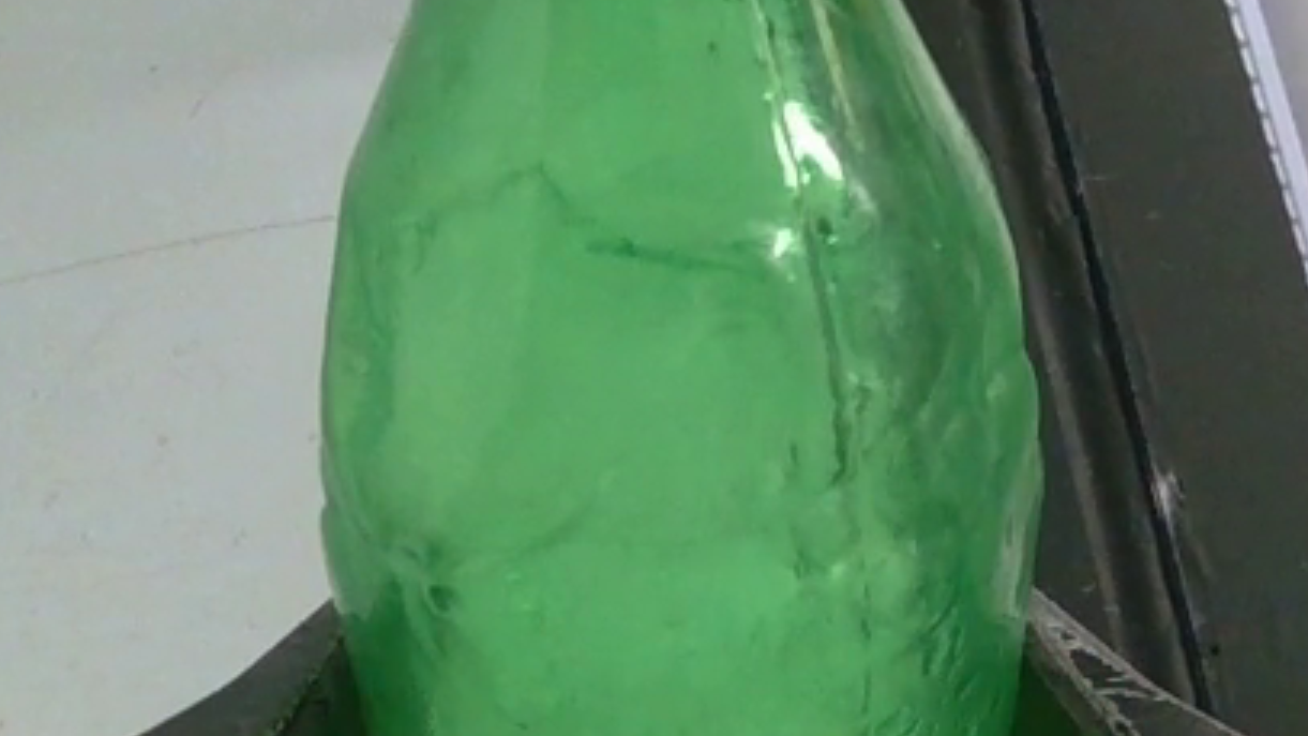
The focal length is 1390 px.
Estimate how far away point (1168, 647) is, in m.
0.37
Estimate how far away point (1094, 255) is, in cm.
38.9
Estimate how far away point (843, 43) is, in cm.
8.8
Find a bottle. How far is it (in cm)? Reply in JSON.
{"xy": [686, 461], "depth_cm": 8.8}
